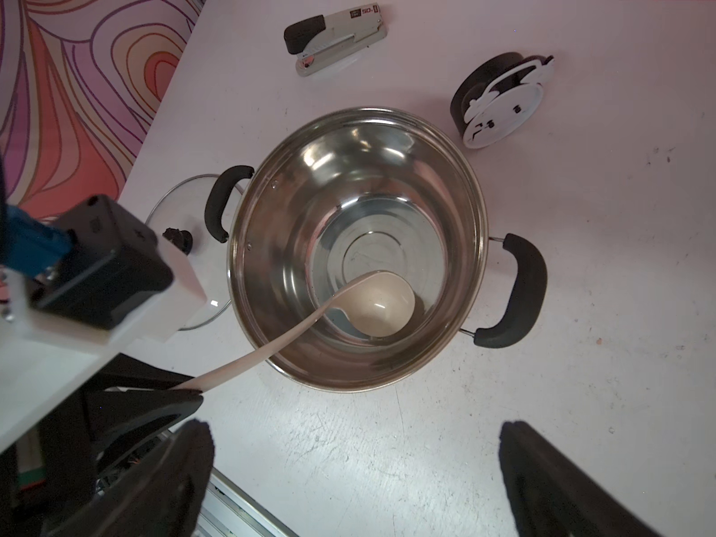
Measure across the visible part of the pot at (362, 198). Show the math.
True size ≈ 26.0 cm
Opposite edges: (231, 295), (484, 206)
Size in the image = √((484 - 231)² + (295 - 206)²) = 268 px
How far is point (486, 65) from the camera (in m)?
0.305
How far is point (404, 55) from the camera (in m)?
0.448
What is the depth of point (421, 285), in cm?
37.7
